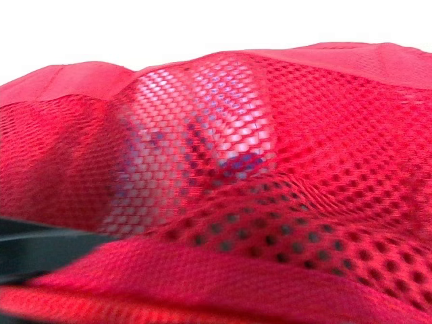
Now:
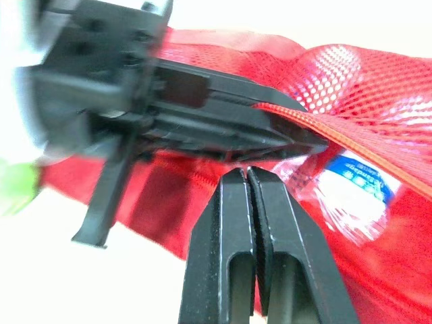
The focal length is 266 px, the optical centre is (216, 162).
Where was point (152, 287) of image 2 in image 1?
out of view
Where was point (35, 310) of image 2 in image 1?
out of view
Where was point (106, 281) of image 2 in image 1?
out of view
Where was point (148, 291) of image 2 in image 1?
out of view
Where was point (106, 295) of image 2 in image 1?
out of view
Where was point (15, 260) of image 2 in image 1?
out of view
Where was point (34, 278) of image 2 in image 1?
out of view
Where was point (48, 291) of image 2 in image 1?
out of view
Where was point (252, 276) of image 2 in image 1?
on the gripper
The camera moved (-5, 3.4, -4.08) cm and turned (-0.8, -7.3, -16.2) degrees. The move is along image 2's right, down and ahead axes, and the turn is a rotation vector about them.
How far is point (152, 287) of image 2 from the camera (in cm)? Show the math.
In image 1: out of view, so can't triangulate
Depth by eye ~ 15.8 cm
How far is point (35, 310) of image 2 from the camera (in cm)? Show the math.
In image 1: out of view, so can't triangulate
Depth by eye ~ 16.5 cm
